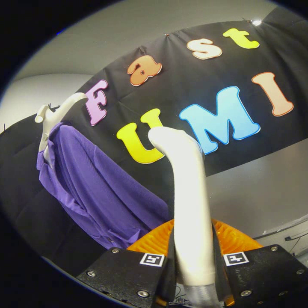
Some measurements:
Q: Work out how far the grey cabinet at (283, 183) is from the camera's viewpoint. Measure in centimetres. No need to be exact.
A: 23 cm.
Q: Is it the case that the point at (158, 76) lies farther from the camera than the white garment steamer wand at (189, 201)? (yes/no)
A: Yes.
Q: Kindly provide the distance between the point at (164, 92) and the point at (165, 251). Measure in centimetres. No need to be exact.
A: 80 cm.
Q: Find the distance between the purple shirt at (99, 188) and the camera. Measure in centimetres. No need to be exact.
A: 31 cm.
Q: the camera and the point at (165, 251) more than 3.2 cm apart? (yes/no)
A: Yes.
